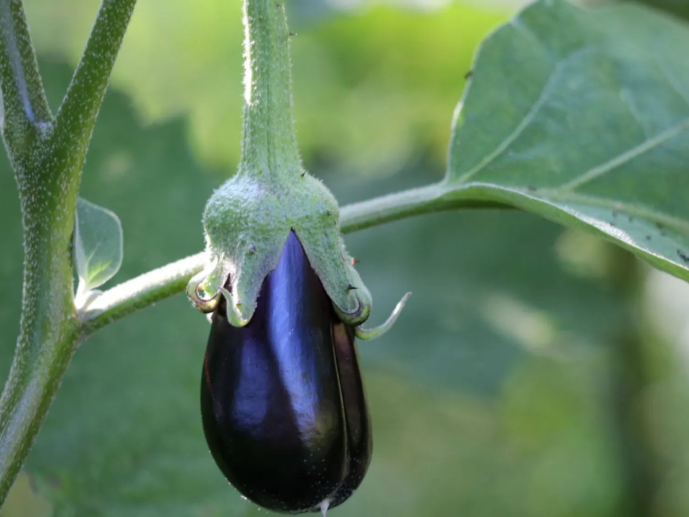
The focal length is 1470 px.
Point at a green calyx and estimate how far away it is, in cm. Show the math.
Pixel: (262, 240)
Edge pixels: (207, 235), (351, 260)
Span in pixels = sqrt((351 - 207)^2 + (260 - 235)^2) = 146 px
Real span ≈ 4.3 cm
Distance from the camera = focal length * real span / span in pixels = 1470 * 4.3 / 146 = 43.3 cm
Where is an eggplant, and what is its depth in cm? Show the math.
Pixel: (288, 396)
Edge pixels: (291, 231), (296, 513)
Span in pixels = sqrt((296 - 291)^2 + (513 - 231)^2) = 282 px
Real span ≈ 7.9 cm
Distance from the camera = focal length * real span / span in pixels = 1470 * 7.9 / 282 = 41.2 cm
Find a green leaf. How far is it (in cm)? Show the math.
Pixel: (96, 245)
Edge pixels: (96, 205), (97, 287)
Span in pixels = sqrt((97 - 96)^2 + (287 - 205)^2) = 82 px
Real span ≈ 2.6 cm
Distance from the camera = focal length * real span / span in pixels = 1470 * 2.6 / 82 = 46.6 cm
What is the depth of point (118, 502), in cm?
58.7
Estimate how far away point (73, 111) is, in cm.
42.7
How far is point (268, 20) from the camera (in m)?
0.431
